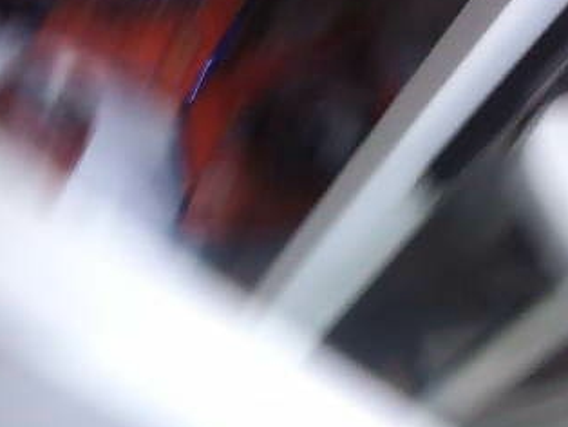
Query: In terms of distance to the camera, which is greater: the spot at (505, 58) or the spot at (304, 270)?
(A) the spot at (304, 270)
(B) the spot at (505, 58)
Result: (A) the spot at (304, 270)
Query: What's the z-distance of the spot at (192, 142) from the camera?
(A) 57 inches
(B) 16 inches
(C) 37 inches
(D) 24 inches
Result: (D) 24 inches
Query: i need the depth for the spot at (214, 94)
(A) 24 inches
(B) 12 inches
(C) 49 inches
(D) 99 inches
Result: (A) 24 inches
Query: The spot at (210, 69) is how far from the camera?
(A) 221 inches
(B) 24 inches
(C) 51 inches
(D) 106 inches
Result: (B) 24 inches
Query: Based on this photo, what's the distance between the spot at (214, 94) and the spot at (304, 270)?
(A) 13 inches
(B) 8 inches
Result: (B) 8 inches
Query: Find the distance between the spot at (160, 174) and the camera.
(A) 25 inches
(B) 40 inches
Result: (A) 25 inches
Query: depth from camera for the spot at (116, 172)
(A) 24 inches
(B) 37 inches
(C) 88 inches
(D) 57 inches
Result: (A) 24 inches
